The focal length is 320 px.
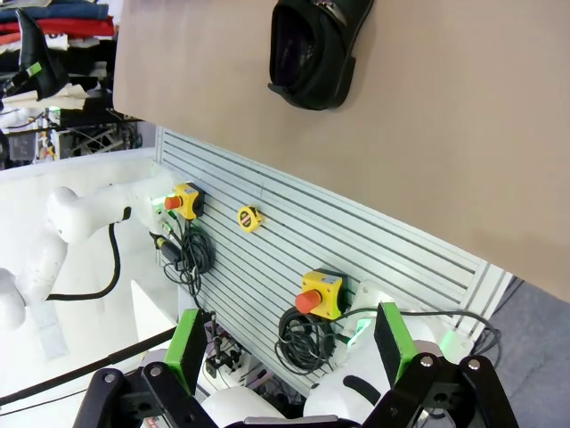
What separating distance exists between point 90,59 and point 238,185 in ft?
4.517

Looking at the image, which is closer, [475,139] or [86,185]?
[475,139]

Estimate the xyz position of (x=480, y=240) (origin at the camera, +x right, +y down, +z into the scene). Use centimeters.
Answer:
(21.9, 2.3, 31.8)

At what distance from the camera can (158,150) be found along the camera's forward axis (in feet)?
3.372

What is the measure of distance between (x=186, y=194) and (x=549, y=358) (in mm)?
1547

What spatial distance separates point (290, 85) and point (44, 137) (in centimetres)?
304.7

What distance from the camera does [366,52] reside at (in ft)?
1.168

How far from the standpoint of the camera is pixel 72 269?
1.633m

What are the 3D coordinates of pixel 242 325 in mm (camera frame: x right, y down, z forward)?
(-125, 312, 914)

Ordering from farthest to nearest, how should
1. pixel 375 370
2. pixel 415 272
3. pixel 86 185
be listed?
pixel 86 185 > pixel 415 272 > pixel 375 370

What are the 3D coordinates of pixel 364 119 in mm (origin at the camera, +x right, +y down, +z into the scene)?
(99, -124, 384)

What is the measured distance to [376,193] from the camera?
0.396m

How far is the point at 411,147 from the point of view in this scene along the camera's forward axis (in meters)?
0.352

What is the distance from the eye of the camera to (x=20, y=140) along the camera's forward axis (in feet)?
7.706

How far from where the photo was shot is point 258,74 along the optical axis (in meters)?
0.480

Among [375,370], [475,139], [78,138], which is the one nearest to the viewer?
[475,139]

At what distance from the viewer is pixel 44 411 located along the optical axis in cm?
157.7

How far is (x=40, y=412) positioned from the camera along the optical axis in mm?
1549

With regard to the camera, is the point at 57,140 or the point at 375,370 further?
the point at 57,140

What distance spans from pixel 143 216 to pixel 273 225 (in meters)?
0.437

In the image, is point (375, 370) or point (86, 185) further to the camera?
point (86, 185)

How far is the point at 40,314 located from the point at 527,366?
2568mm

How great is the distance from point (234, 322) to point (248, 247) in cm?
27.5
